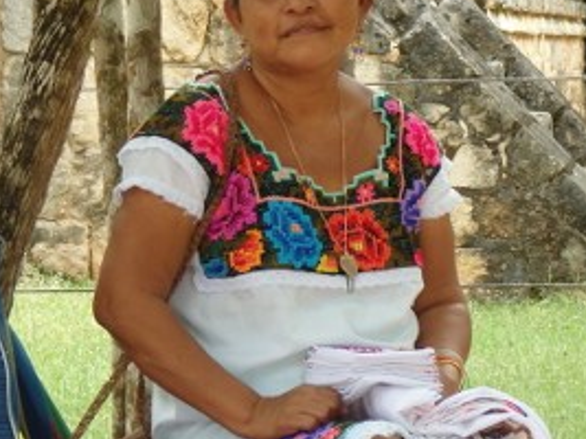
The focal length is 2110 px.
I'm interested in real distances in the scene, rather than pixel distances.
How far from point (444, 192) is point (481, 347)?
4.27 m

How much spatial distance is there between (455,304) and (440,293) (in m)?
0.04

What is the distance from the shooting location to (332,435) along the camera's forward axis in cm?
368

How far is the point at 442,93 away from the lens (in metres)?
10.3

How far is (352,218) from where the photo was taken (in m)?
3.95

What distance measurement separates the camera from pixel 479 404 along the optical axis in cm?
377

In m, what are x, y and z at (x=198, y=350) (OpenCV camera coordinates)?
(-0.17, 0.24, 3.81)

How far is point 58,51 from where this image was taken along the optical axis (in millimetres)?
4586

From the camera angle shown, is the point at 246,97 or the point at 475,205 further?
the point at 475,205

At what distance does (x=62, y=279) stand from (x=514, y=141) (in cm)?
236

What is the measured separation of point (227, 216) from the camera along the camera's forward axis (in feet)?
12.8

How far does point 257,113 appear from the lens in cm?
397

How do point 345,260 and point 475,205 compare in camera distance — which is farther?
point 475,205

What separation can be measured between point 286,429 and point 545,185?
254 inches

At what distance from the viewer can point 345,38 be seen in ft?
13.1

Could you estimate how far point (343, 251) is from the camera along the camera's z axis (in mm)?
3920

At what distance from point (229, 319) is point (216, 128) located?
35 centimetres

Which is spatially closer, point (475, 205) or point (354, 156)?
point (354, 156)

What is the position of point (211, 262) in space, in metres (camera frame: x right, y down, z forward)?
(-0.15, 0.08, 3.88)

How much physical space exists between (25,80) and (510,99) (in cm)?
597

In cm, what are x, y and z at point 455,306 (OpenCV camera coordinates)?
(32, 17, 418)
